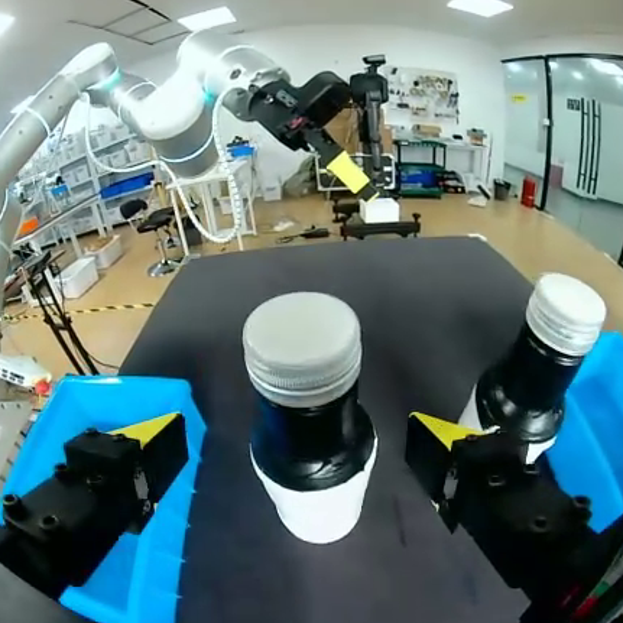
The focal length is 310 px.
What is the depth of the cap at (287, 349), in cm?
9.7
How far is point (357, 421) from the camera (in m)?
0.120
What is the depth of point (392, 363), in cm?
34.7
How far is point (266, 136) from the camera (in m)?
3.515
